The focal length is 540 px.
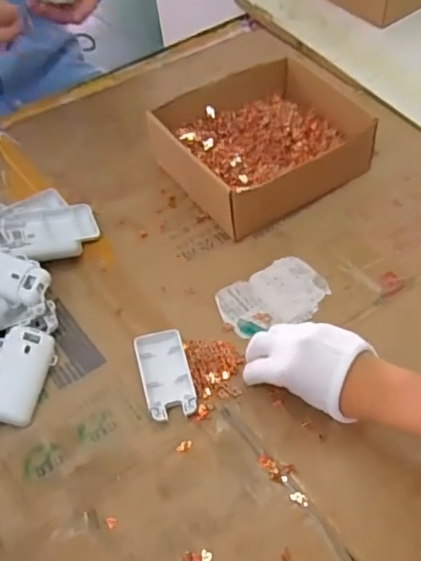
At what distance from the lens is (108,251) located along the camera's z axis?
64.1cm

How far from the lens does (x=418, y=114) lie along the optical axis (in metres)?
0.750

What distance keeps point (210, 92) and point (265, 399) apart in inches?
16.03

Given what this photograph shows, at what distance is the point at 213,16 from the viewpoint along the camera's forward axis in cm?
128.6

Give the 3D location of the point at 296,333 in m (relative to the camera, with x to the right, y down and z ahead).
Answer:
(0.074, 0.046, 0.458)

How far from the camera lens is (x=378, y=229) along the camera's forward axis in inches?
24.64

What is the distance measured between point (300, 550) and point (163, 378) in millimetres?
205

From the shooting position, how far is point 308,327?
46.3 cm

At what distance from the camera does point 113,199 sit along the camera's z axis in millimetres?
694

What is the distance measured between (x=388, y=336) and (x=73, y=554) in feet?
1.178

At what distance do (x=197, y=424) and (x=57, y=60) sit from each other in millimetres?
767

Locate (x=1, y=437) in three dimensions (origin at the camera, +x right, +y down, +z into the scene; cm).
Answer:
(-18.7, 14.4, 49.7)

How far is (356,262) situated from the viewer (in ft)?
1.968

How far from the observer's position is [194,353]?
1.761ft

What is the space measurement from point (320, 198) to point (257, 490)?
1.179 feet

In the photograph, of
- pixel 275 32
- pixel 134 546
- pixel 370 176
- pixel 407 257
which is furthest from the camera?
pixel 275 32

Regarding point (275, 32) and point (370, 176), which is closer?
point (370, 176)

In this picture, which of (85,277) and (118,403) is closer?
(118,403)

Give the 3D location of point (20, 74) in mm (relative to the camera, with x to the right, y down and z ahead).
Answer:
(-287, -306, 981)

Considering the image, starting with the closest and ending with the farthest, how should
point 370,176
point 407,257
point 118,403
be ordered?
1. point 118,403
2. point 407,257
3. point 370,176

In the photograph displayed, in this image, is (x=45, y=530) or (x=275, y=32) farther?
(x=275, y=32)

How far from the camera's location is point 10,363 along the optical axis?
0.521m

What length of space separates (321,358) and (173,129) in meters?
0.385
